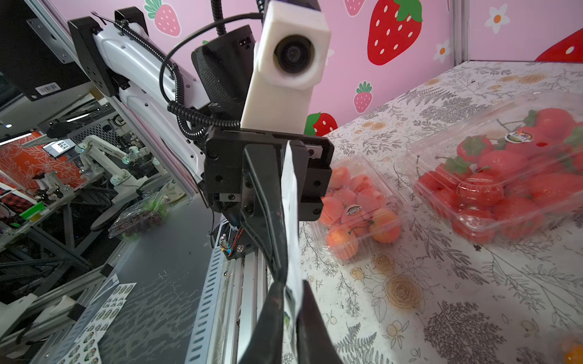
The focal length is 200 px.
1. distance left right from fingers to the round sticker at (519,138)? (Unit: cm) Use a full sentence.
Relative to the jaws, the side-to-side position of the round sticker at (519,138) is 26.7 centimeters right.
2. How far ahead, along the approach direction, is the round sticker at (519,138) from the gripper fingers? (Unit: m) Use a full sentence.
For the fingertips to be even with the round sticker at (519,138), the arm must advance 0.171 meters.
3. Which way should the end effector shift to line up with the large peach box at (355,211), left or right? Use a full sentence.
To reach the large peach box at (355,211), the hand has to go right.
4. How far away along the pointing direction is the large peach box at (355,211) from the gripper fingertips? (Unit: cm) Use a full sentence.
The gripper's remaining advance to be level with the large peach box at (355,211) is 18.9 centimeters.
